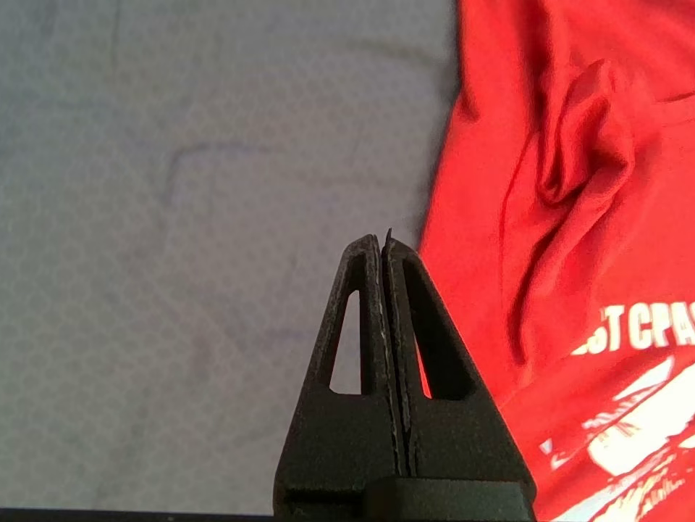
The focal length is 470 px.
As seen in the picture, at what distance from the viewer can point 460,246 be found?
0.773 ft

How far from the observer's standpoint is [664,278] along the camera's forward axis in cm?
28.2

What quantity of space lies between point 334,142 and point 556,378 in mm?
173

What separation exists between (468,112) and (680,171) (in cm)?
14.4

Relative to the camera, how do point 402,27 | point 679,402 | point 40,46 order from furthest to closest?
point 679,402 → point 402,27 → point 40,46

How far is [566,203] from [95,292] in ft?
0.754

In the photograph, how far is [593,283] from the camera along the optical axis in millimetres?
229

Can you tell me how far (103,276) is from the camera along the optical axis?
194 mm

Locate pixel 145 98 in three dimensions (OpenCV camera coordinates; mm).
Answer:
(-86, -68, 197)

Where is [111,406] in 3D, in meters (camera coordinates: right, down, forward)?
(-0.101, 0.062, 0.198)

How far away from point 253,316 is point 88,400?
77mm

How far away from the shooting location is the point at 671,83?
0.890ft

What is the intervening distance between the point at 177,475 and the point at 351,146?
0.561 ft

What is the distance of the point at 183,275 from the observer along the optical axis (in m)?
0.205

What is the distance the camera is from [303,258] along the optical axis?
8.72 inches

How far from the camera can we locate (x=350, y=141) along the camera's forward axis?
0.741 feet

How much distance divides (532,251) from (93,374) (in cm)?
21.3

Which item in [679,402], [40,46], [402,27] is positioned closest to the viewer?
[40,46]

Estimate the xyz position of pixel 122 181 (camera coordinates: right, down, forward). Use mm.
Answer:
(-95, -33, 196)

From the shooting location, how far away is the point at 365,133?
228 mm

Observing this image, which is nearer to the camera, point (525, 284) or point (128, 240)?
point (128, 240)

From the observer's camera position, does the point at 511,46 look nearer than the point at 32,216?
No

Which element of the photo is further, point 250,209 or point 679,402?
point 679,402
